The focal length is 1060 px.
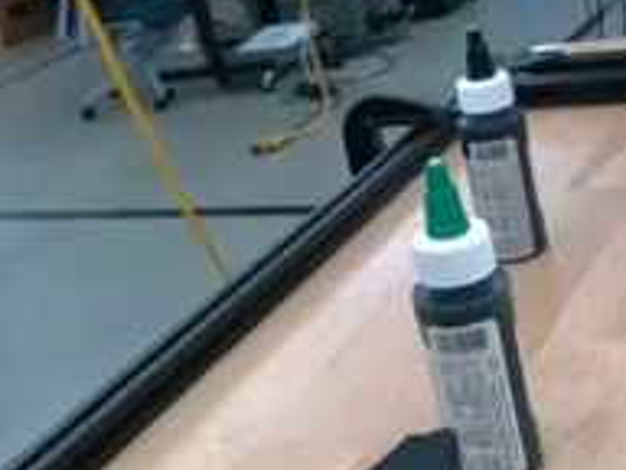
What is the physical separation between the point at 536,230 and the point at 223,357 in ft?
0.564

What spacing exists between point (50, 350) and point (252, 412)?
2243 mm

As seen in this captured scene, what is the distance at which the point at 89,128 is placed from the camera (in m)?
4.535

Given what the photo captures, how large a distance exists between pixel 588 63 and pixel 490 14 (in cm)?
347.6

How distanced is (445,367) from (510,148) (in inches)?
7.23

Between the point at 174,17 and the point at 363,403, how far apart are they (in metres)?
4.224

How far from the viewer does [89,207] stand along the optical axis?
3.591 metres

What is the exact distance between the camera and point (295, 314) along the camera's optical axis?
0.553 m

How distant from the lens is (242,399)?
1.596ft

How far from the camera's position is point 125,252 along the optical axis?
3126 millimetres

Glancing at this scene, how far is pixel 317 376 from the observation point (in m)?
0.489

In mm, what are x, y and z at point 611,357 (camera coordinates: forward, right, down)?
(438, 128, 52)

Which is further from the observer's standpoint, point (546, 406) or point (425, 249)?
point (546, 406)

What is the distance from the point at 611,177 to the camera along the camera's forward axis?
61.8 cm

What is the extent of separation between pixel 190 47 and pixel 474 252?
4.413 metres

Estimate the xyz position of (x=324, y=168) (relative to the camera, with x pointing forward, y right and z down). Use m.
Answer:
(3.310, 0.046, -0.205)

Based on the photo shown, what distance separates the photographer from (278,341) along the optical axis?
1.737 feet

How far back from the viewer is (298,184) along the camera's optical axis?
323.9 cm

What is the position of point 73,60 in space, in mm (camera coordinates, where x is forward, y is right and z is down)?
(5640, -1190, -884)
